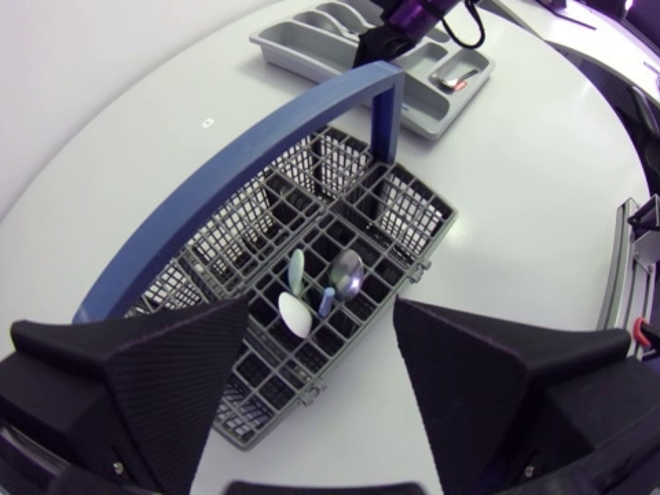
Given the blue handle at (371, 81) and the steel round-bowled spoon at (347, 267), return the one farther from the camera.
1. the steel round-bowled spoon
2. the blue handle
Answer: 1
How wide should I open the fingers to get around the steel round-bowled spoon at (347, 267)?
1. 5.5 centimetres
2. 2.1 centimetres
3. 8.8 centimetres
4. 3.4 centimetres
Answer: 2
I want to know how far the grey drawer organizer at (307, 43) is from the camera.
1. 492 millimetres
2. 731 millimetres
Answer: 1
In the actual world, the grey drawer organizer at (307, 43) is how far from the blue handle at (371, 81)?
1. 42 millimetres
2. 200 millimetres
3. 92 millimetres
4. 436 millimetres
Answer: 4
